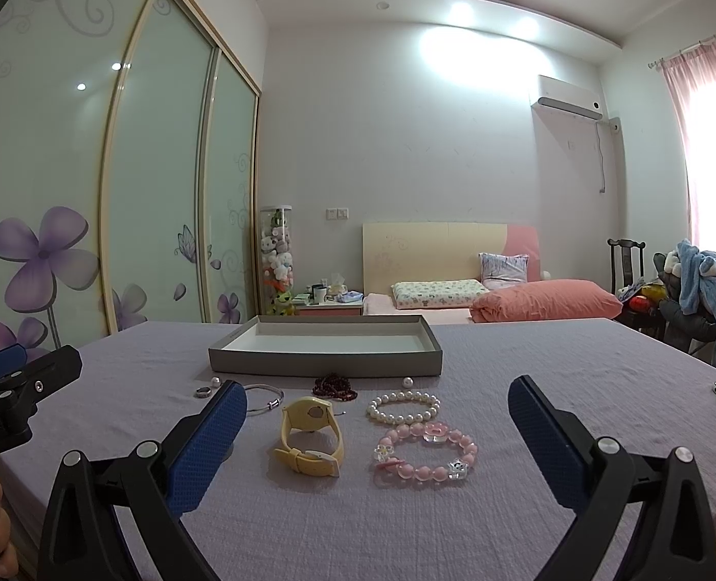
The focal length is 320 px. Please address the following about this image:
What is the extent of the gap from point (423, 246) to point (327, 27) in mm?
2319

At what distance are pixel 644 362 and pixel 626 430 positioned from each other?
9.05 inches

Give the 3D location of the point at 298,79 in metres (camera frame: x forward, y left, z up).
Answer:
(2.319, 0.558, 1.861)

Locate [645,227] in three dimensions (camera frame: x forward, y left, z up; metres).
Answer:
(1.977, -2.660, 0.597)

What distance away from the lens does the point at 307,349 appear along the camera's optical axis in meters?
0.521

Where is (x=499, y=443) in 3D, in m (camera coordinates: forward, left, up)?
(0.242, -0.126, -0.139)

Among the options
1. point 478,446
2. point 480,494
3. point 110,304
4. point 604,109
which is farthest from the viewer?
point 604,109

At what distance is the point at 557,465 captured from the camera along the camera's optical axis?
2.46 inches

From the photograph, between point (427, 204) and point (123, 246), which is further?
point (427, 204)

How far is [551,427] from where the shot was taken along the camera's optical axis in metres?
0.069

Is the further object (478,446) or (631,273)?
(631,273)

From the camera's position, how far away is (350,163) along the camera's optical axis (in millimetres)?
2422

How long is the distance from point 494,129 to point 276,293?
2319 millimetres

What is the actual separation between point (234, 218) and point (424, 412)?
216.1 centimetres

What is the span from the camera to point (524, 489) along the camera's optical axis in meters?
0.177

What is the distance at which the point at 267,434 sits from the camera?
278mm

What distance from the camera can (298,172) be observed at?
2.444 meters

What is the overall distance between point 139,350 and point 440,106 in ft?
8.953

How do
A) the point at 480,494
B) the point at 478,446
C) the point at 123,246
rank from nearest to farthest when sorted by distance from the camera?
the point at 480,494, the point at 478,446, the point at 123,246

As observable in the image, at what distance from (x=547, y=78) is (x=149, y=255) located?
133.02 inches

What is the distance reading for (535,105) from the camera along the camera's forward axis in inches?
87.51

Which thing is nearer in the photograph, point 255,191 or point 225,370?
point 225,370

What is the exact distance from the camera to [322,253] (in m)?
2.526
